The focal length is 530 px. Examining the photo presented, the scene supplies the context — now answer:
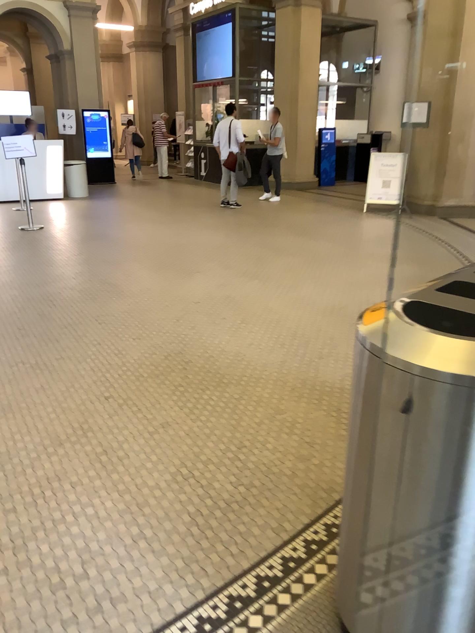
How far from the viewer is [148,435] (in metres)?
2.62

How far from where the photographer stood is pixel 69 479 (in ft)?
7.50

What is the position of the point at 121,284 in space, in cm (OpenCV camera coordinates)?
(-111, -29, 497)

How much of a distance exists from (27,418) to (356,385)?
2.06 meters

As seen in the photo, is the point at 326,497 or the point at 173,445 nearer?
the point at 326,497

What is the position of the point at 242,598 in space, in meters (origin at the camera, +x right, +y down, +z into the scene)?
(0.01, 0.92, 1.71)

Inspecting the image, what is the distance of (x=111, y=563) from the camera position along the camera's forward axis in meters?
1.85

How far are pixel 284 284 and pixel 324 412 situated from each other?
2313mm

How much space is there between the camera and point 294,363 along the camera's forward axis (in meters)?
3.39

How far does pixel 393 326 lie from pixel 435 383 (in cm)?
15

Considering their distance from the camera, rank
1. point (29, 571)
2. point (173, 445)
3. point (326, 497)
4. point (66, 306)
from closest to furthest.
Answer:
point (29, 571) < point (326, 497) < point (173, 445) < point (66, 306)

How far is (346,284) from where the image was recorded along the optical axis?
4.98 metres

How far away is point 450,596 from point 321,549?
0.71 meters

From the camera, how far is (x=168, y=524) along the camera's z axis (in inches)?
80.0

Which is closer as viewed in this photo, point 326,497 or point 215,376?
point 326,497

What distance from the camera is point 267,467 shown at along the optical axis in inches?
93.7

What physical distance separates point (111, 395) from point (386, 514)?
6.64 ft

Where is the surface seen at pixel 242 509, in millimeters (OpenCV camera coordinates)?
(16, 785, 2117)

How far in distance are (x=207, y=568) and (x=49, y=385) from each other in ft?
5.58

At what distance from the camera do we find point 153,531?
1995 mm

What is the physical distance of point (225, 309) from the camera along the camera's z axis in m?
4.38

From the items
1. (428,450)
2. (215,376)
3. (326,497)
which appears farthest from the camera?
(215,376)
